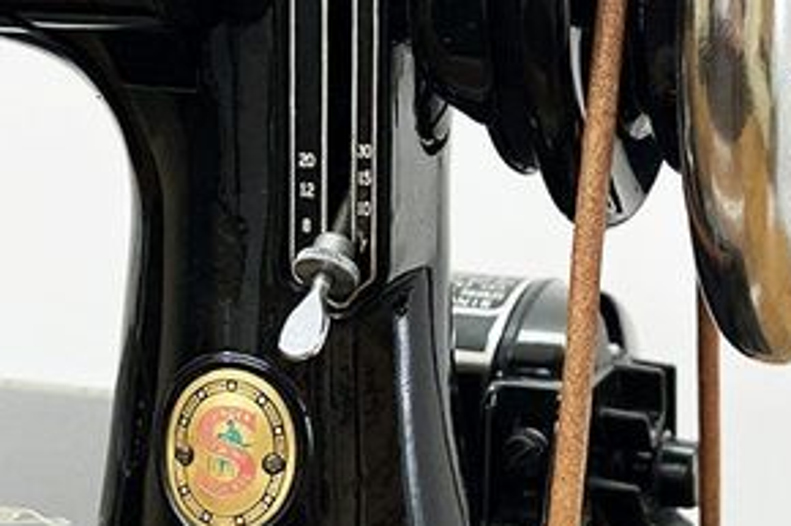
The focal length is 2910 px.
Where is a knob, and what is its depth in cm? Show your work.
Location: (320, 295)
Edges: (293, 361), (339, 235)
Apparent span = sqrt((339 - 293)^2 + (361 - 235)^2) = 134 px
Real span: about 2.7 cm
Depth = focal length * real span / apparent span = 2910 * 2.7 / 134 = 58.6 cm
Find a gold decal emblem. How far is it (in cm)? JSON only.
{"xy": [230, 453], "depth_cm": 60.9}
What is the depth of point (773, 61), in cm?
51.7
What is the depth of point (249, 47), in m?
0.60
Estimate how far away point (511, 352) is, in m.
0.68
